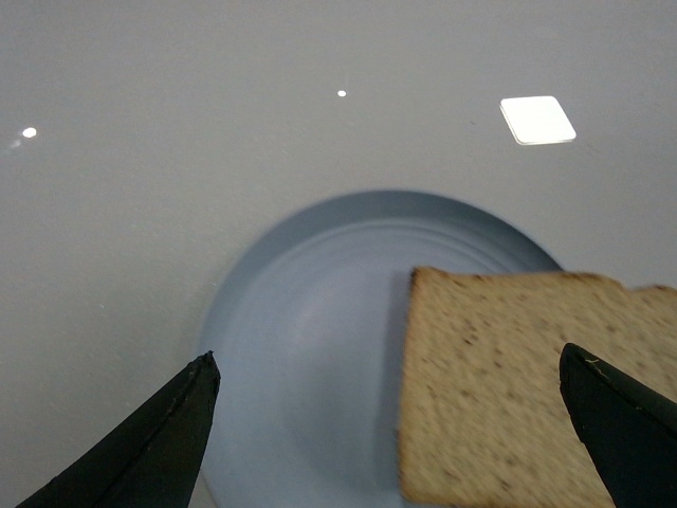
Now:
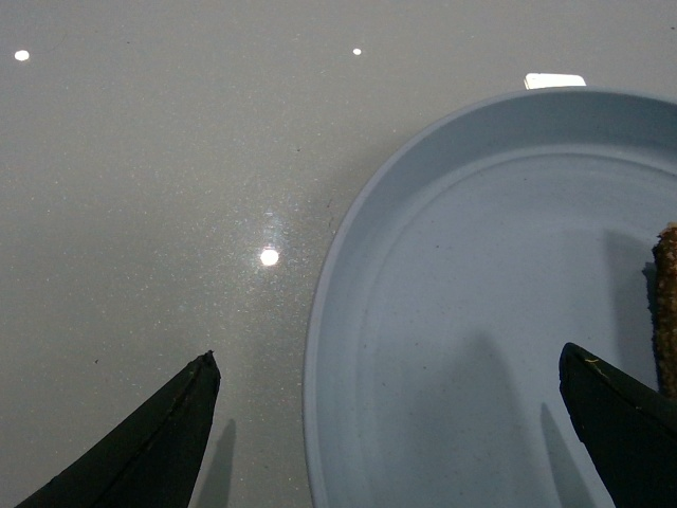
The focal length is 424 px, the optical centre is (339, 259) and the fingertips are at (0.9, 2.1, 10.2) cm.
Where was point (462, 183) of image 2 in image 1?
[305, 250]
